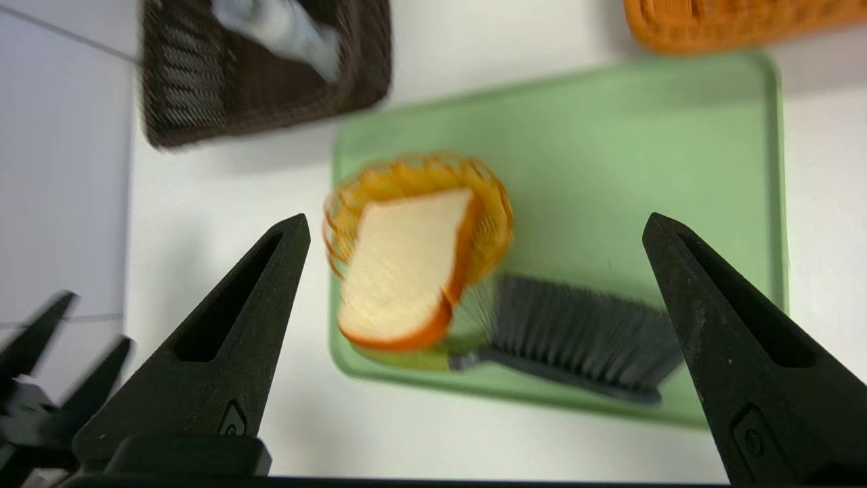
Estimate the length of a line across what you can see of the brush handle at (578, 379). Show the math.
True size ≈ 13.4 cm
Edge pixels: (474, 354), (660, 399)
Size in pixels = sqrt((660 - 474)^2 + (399 - 354)^2) = 191 px
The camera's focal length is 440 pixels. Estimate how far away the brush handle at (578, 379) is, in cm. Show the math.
Depth = focal length * true size / size in pixels = 440 * 13.4 / 191 = 30.9 cm
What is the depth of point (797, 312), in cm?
28.3
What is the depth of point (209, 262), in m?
0.572
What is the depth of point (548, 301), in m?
0.313
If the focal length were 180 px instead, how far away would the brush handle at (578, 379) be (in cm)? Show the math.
Depth = focal length * true size / size in pixels = 180 * 13.4 / 191 = 12.6 cm
